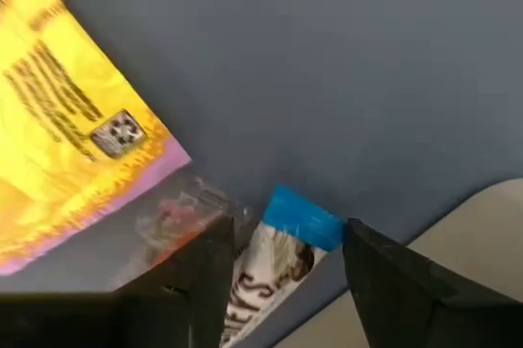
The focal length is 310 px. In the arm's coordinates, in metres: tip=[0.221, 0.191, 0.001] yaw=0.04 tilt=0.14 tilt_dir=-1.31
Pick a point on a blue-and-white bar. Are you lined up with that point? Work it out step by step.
Blue-and-white bar: at (275, 261)
Going straight down, the gripper lands at: (292, 228)
Gap right in the image ~ -0.007 m
Gap up in the image ~ -0.004 m
Image right, in the arm's axes = (cos(yaw), sin(yaw)) = (cos(0.04), sin(0.04)) = (0.999, 0.040)
Image up, in the arm's axes = (-sin(yaw), cos(yaw)) = (-0.040, 0.999)
Move = gap right * image right + gap up * image up = -0.007 * (0.999, 0.040) + (-0.004) * (-0.040, 0.999) = (-0.007, -0.004) m
Target = tip + move = (0.221, 0.191) + (-0.007, -0.004) = (0.214, 0.187) m
Distance to move = sqrt((-0.007)**2 + (-0.004)**2) = 0.008 m
Lined up (within 0.02 m)? 0.008 < 0.02, so yes
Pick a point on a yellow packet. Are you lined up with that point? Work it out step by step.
Yellow packet: at (47, 126)
Going straight down, the gripper lands at: (292, 228)
Gap right in the image ~ -0.067 m
Gap up in the image ~ 0.041 m
Image right, in the arm's axes = (cos(yaw), sin(yaw)) = (cos(0.04), sin(0.04)) = (0.999, 0.040)
Image up, in the arm's axes = (-sin(yaw), cos(yaw)) = (-0.040, 0.999)
Move = gap right * image right + gap up * image up = -0.067 * (0.999, 0.040) + 0.041 * (-0.040, 0.999) = (-0.069, 0.038) m
Target = tip + move = (0.221, 0.191) + (-0.069, 0.038) = (0.152, 0.229) m
Distance to move = sqrt((-0.069)**2 + 0.038**2) = 0.079 m
Lined up (within 0.02 m)? 0.079 >= 0.02, so no
